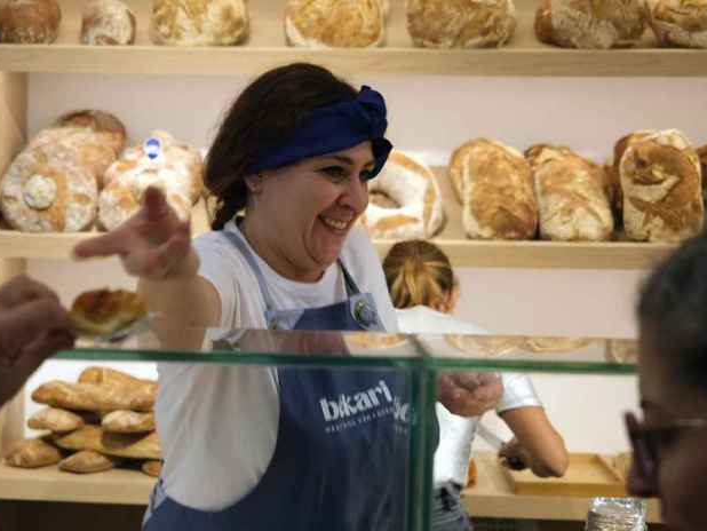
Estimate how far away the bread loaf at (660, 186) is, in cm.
338.7
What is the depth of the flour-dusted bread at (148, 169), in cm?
348.8
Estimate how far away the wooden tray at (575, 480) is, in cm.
161.8
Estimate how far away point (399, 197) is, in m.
3.508
